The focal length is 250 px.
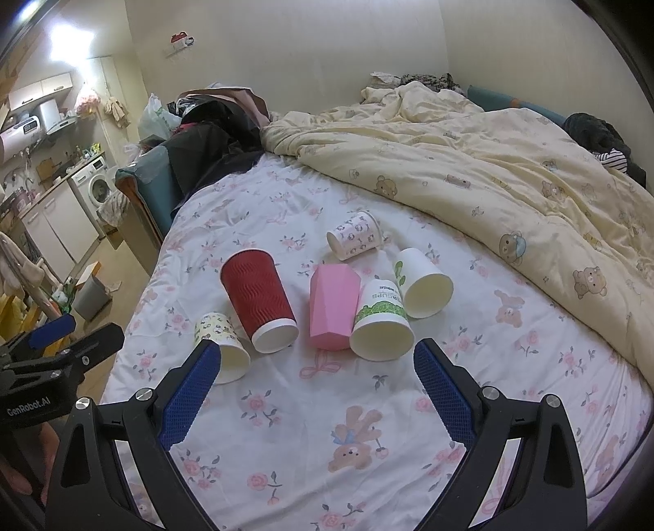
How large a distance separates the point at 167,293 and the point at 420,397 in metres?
0.440

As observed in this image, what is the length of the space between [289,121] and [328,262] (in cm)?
85.4

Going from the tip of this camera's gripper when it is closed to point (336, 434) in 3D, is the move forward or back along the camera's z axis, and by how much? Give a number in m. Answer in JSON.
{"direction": "forward", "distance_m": 0.094}

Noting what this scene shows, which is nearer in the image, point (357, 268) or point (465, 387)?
point (465, 387)

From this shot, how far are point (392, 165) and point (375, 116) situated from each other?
66.4 cm

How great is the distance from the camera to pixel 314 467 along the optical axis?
0.198m

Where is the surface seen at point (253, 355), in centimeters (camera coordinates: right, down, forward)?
(-8.4, 11.1, 31.4)

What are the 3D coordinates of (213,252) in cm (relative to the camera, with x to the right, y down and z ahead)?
(-21.0, -3.9, 48.0)

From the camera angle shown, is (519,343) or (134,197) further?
(134,197)

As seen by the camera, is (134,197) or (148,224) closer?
(134,197)

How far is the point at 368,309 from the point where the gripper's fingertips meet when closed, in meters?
0.154

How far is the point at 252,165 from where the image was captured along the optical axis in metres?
0.840

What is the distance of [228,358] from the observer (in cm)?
27.1

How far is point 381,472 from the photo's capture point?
0.180 meters

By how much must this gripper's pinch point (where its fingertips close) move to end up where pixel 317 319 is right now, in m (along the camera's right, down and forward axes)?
(0.000, 0.018, 0.157)

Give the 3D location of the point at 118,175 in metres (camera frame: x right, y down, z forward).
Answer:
(-0.475, -0.230, 0.431)

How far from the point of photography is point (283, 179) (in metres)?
0.688

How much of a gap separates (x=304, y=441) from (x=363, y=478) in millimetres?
76

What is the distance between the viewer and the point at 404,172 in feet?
1.539

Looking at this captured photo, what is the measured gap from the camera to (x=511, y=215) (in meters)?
0.322

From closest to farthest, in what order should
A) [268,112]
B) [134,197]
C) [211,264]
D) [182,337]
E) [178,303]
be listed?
[182,337]
[178,303]
[211,264]
[134,197]
[268,112]

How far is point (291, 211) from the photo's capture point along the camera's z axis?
56.0 centimetres

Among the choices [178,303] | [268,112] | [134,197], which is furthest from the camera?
[268,112]

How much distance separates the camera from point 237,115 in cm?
99.0

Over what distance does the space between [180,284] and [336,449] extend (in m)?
0.390

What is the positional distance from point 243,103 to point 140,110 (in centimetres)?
244.6

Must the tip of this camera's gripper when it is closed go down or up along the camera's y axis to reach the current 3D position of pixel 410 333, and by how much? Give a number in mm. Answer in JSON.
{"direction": "down", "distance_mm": 30}
